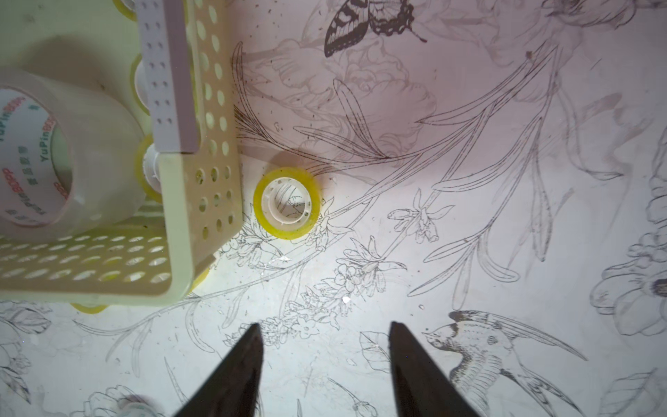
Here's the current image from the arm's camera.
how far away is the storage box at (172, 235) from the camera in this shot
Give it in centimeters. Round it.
10
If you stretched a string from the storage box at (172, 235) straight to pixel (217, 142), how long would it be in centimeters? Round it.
6
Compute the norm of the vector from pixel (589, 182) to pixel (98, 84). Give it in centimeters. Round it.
36
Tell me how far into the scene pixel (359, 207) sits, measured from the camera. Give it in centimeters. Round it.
18
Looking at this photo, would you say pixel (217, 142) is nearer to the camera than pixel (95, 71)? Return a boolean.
True
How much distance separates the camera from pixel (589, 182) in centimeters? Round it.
16
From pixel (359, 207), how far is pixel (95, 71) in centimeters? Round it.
22
